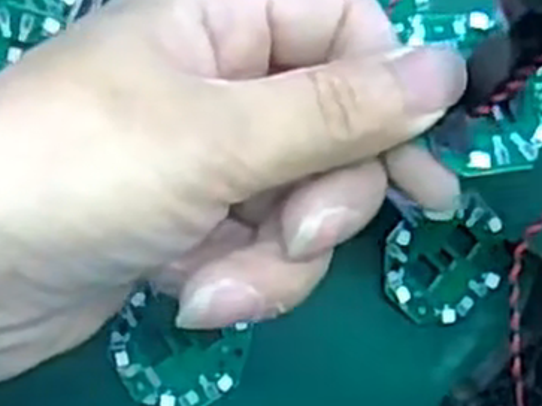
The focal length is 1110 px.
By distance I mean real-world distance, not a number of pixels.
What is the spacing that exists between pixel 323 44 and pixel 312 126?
31 millimetres

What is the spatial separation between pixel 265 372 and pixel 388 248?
45 mm

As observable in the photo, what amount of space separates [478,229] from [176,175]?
0.417 feet

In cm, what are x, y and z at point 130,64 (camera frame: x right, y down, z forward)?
(-2.5, -2.4, 19.5)

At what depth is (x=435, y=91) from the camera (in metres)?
0.22

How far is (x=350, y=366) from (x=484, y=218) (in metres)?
0.05

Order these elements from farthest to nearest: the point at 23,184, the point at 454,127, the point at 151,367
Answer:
the point at 151,367, the point at 454,127, the point at 23,184

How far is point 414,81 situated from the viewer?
0.22m

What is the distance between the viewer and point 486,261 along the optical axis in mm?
300

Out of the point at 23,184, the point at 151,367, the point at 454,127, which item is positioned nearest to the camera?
the point at 23,184

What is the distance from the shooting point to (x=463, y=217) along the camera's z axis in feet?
0.97

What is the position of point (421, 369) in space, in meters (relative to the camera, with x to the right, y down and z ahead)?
(0.039, 0.043, 0.298)

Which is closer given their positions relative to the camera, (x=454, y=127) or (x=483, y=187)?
(x=454, y=127)

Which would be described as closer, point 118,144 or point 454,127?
point 118,144

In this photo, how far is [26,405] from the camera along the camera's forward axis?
0.28 metres

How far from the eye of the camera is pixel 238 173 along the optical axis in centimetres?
19.7

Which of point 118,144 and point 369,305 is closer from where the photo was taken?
point 118,144

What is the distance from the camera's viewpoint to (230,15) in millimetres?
218

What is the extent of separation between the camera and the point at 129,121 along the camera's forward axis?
191 millimetres

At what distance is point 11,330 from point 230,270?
0.04 m

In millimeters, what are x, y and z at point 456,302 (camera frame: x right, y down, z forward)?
(48, 26, 299)

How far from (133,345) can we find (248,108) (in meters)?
0.10

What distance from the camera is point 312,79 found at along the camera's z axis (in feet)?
0.68
